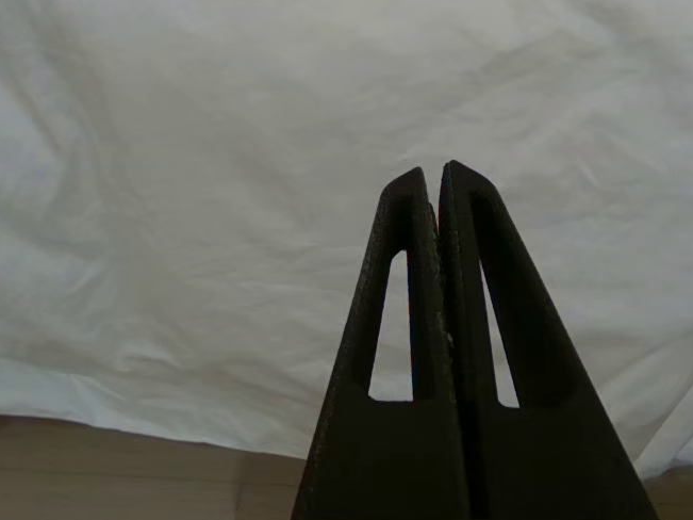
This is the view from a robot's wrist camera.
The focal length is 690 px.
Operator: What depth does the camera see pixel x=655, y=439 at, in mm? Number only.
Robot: 416
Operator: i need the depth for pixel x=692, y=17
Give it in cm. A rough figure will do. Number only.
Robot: 36
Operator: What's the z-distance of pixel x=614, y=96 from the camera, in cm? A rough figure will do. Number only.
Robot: 37
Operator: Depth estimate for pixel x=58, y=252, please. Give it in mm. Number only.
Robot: 481
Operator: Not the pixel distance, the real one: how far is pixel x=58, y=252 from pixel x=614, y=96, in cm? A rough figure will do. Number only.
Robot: 37
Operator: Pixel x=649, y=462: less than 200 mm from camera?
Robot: No
